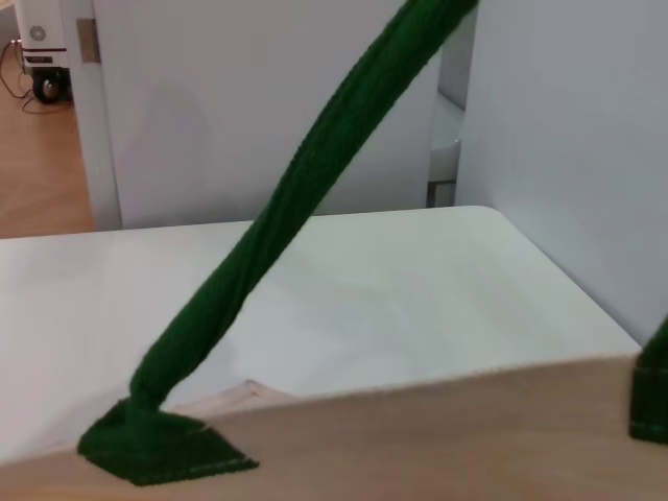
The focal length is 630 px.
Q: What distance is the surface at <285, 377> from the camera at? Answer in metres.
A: It's 0.468 meters away.
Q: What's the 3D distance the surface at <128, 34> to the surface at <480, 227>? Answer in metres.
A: About 0.416 meters, straight-line.
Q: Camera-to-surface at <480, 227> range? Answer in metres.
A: The depth is 0.703 meters.
